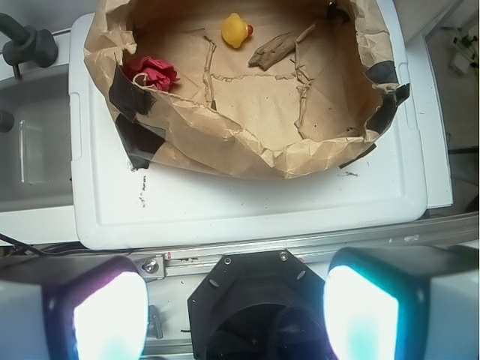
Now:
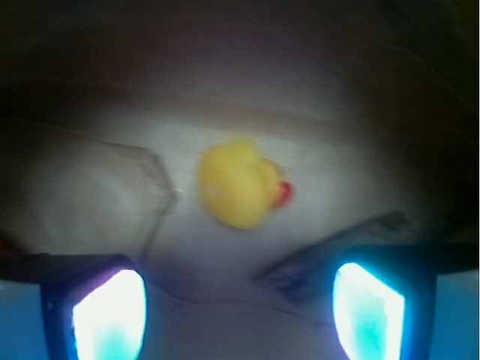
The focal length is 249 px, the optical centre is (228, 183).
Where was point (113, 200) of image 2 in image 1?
[194, 51]
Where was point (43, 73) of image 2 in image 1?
[162, 12]
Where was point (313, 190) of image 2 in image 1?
[261, 32]
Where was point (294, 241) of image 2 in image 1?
[259, 49]
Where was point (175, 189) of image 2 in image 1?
[214, 43]
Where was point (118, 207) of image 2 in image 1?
[196, 53]
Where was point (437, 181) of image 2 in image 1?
[304, 17]
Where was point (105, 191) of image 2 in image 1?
[190, 49]
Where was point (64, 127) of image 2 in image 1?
[170, 32]
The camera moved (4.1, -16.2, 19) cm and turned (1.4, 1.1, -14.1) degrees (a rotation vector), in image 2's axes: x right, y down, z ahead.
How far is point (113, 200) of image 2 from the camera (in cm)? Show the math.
In image 1: (194, 51)
Lens distortion: small
With the camera's turn undone = (194, 51) rotated by (-1.4, -1.1, 14.1) degrees = (222, 54)
Shift in y = 54 - 200 = -146 px
Pixels from centre = 54 - 183 = -129 px
Depth = (focal length * move down - pixels from centre * move ahead) / shift = (249 * (-16.2) - (-129) * 19) / (-146) = (-4033.8 - (-2451)) / (-146) = -1582.8 / (-146) = 10.8 cm
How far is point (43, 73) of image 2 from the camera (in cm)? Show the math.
In image 1: (162, 12)
Lens distortion: too large to triangulate
Depth ~ 9.1 cm
